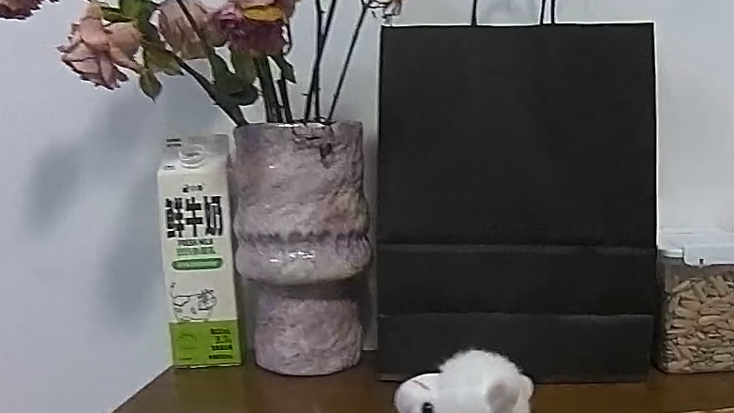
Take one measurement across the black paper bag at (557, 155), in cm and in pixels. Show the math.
Actual size ≈ 25.0 cm
Edges: (378, 155), (655, 155)
Size in the image = 655 − 378 = 277 px
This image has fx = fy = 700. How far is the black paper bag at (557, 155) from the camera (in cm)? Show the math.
Depth = focal length × actual size / size in the image = 700 × 25.0 / 277 = 63.2 cm
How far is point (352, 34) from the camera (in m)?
0.71
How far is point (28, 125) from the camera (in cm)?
77.3
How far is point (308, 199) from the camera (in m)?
0.63
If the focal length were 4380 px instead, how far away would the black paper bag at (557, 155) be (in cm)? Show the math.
Depth = focal length × actual size / size in the image = 4380 × 25.0 / 277 = 395.3 cm
